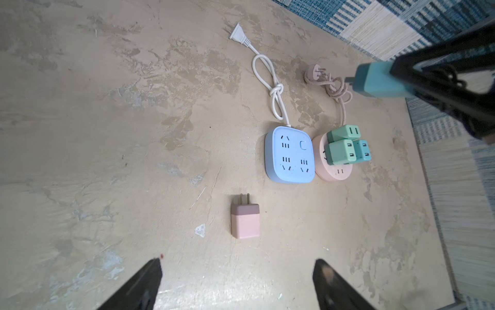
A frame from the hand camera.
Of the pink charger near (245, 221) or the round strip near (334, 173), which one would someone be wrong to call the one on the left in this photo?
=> the round strip
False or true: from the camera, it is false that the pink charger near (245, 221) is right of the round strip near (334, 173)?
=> true
